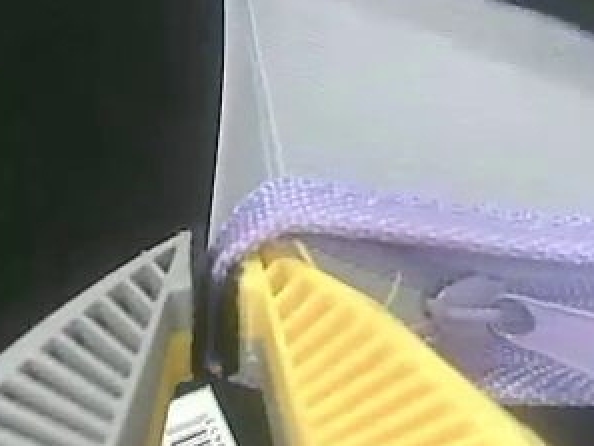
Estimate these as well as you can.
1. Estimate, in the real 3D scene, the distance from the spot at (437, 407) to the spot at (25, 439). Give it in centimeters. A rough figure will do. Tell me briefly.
4 centimetres or so.
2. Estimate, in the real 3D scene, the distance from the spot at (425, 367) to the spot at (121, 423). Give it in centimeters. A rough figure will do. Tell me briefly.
3 centimetres or so.
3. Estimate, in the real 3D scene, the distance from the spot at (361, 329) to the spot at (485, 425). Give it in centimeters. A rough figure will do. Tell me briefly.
2 centimetres or so.
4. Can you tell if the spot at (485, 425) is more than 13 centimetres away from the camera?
no
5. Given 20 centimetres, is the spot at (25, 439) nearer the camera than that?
yes
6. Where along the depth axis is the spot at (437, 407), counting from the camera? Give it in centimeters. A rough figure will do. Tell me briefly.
Somewhere near 10 centimetres.
